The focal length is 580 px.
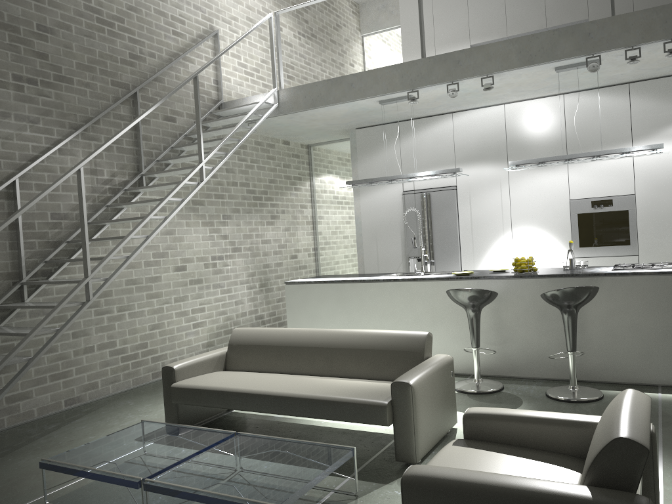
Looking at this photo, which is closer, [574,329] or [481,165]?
[574,329]

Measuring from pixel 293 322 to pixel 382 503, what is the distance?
3.71 meters

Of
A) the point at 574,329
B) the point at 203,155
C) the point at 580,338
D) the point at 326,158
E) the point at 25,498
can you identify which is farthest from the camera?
the point at 326,158

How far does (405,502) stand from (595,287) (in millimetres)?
3139

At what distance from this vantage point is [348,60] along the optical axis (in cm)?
1089

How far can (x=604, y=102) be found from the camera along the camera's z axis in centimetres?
674

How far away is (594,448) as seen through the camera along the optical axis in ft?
6.69

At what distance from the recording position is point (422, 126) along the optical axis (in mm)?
7832

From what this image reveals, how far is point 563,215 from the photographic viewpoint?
23.0 ft

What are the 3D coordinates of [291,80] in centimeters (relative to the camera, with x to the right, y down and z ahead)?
(-70, -269, 911)

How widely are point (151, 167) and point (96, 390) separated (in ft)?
7.95

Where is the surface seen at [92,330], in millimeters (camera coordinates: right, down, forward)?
(-2396, 773, 5734)

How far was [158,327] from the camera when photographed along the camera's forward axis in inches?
255

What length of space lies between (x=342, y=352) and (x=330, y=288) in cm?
204

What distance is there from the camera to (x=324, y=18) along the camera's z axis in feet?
33.3

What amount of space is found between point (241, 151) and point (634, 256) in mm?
5085

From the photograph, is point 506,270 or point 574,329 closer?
point 574,329

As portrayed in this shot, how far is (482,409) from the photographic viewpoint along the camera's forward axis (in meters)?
2.86

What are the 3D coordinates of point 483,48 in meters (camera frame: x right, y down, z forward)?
(1.50, -2.07, 5.90)

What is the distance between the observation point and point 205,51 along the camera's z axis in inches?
291

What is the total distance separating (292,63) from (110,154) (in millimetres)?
4059

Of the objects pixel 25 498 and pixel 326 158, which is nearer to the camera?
pixel 25 498

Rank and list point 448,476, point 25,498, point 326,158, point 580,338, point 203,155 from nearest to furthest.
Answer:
point 448,476 → point 25,498 → point 580,338 → point 203,155 → point 326,158
